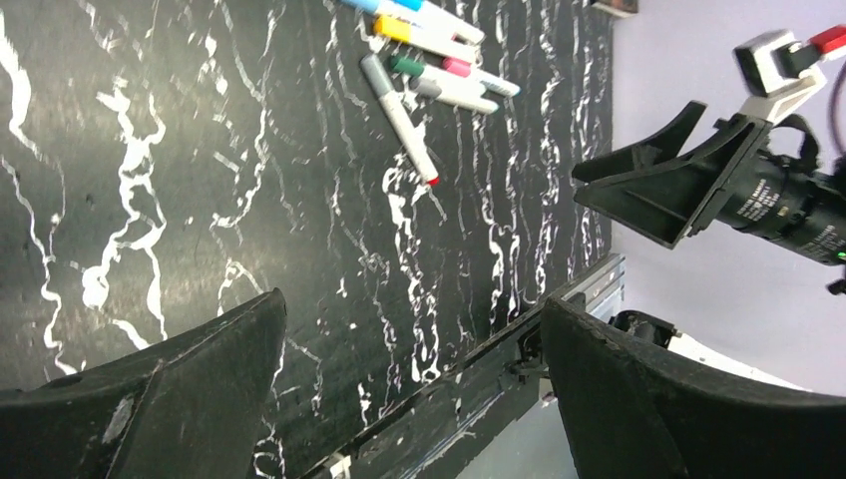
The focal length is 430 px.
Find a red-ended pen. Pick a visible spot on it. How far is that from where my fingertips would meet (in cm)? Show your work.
Where the fingertips would meet: at (409, 298), depth ≈ 14.9 cm
Red-ended pen: at (399, 116), depth ≈ 35.2 cm
Ahead = object depth − fingertip depth = 35.2 − 14.9 = 20.3 cm
Right of the fingertips ≈ -1.1 cm
Down from the fingertips ≈ -12.3 cm
Distance = √(ahead² + right² + down²) = √(20.3² + (-1.1)² + (-12.3)²) = 23.8 cm
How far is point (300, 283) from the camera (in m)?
0.31
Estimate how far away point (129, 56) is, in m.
0.22
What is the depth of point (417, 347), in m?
0.41
